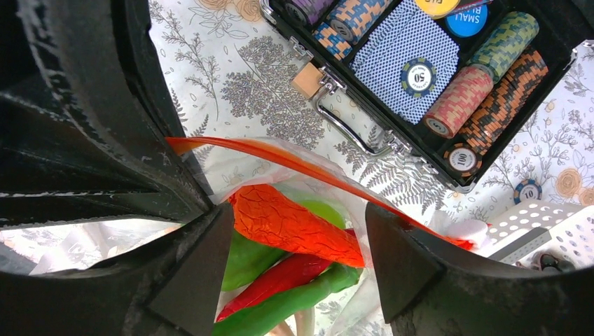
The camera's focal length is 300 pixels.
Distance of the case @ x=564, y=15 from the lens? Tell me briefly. The camera is 322 mm from the case @ x=564, y=15.
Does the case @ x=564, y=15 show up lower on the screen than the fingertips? No.
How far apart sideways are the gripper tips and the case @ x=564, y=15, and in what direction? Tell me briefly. Maybe 284 mm to the right.
